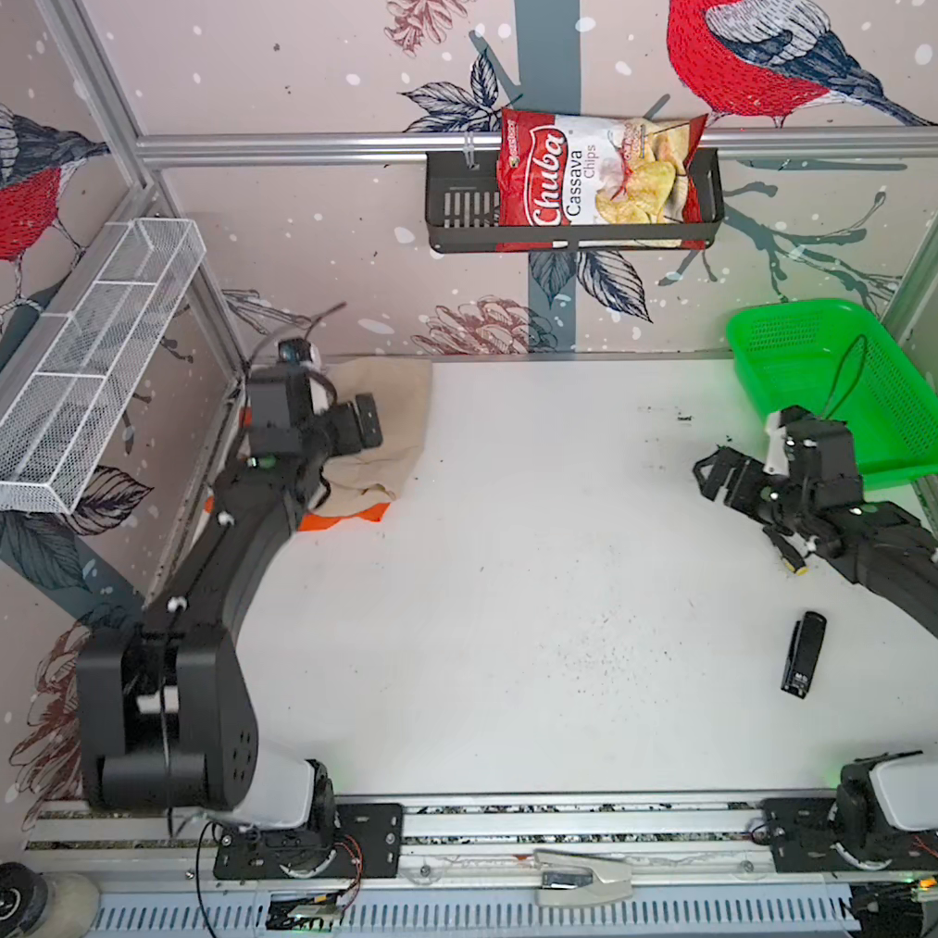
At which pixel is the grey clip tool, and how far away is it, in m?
(567, 877), 0.708 m
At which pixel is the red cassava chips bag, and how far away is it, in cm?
(566, 181), 89.3 cm
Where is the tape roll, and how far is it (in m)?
(1, 902), 0.619 m
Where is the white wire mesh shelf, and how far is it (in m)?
(41, 456), 0.708 m
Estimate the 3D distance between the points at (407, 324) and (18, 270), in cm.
58.7
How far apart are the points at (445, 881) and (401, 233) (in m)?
0.883
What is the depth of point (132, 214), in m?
0.925
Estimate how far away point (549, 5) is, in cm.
84.6
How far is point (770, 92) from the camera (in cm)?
91.7
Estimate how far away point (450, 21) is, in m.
0.856
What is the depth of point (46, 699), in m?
0.789
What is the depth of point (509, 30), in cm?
86.6
